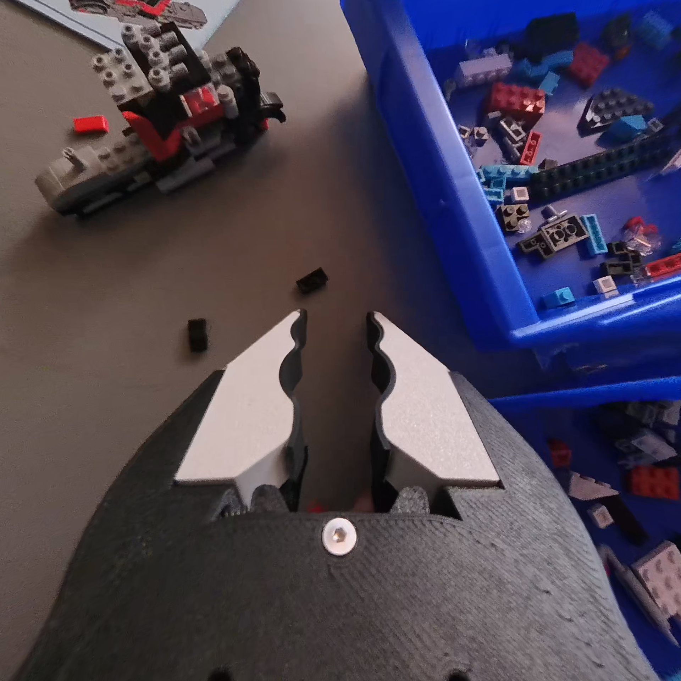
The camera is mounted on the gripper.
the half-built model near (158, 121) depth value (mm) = 124
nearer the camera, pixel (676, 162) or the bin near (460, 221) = bin near (460, 221)
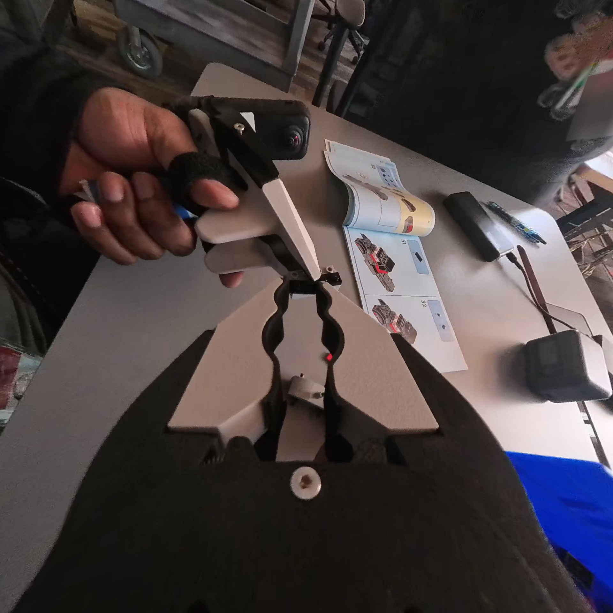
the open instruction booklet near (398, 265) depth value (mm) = 338
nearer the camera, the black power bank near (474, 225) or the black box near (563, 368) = black box
